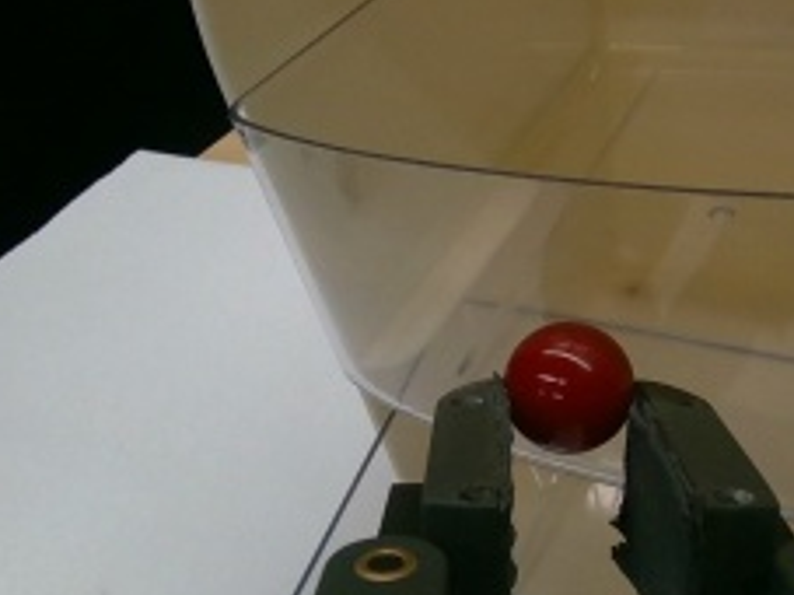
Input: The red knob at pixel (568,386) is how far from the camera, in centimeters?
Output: It's roughly 10.5 cm from the lens.
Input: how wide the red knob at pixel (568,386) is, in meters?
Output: Somewhere near 0.018 m.
